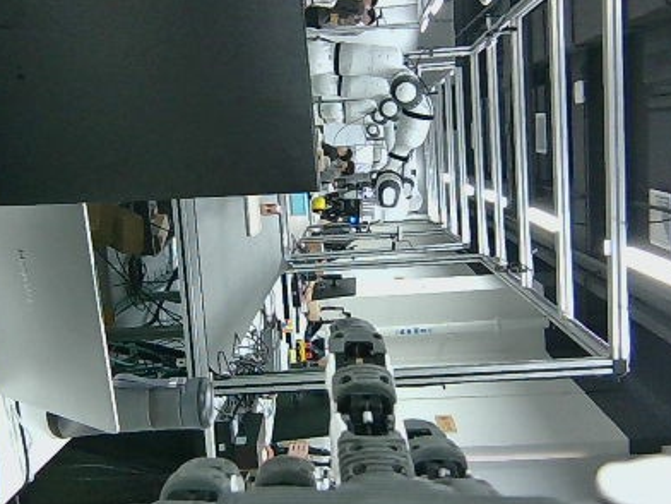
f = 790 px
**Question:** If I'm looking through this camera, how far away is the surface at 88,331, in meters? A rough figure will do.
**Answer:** 0.80 m

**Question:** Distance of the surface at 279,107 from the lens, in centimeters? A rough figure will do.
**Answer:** 68 cm

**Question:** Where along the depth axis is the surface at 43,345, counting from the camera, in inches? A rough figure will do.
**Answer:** 33 in

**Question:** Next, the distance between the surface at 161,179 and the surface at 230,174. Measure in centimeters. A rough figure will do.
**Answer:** 6 cm

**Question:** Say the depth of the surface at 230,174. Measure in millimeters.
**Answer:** 716 mm

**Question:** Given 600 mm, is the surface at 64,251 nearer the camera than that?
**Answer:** nope

